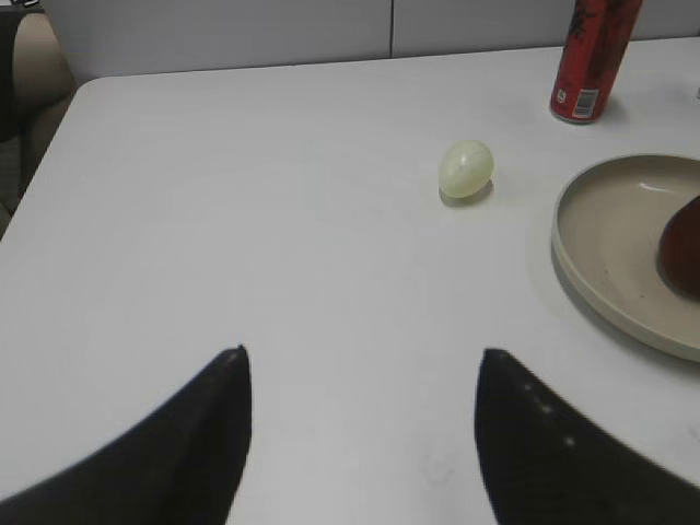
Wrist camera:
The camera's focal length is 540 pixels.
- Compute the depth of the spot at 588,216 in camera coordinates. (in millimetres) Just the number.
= 432
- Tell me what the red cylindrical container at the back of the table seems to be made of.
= It seems to be made of metal.
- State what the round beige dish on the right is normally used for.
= Holding or serving food
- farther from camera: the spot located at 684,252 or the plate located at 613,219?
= plate
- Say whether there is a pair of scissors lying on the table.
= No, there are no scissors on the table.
